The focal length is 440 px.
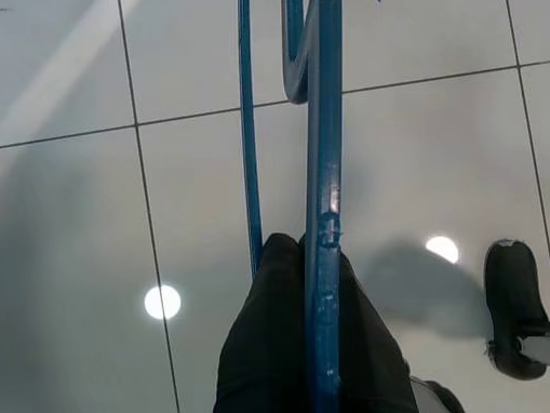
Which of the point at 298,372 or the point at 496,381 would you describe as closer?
the point at 298,372

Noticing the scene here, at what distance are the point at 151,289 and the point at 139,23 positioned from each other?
16.56 inches

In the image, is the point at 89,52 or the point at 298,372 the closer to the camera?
the point at 298,372

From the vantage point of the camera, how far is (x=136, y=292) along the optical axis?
2.213 ft

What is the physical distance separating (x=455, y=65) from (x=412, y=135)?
127 millimetres

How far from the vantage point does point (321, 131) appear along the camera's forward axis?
0.062 m

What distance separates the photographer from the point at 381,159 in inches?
25.85

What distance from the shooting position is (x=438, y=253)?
2.155 feet

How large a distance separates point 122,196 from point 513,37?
650 mm

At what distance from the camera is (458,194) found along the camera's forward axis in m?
0.657

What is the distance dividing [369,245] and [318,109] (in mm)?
614

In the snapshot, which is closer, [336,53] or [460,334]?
[336,53]

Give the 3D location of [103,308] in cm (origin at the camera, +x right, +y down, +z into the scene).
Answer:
(-26.9, 15.9, 67.6)

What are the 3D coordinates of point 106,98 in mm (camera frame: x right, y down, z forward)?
(-267, -170, 677)

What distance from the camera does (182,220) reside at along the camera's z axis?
2.207 ft

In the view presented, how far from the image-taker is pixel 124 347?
2.213ft

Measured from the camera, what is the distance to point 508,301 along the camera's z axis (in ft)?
2.039
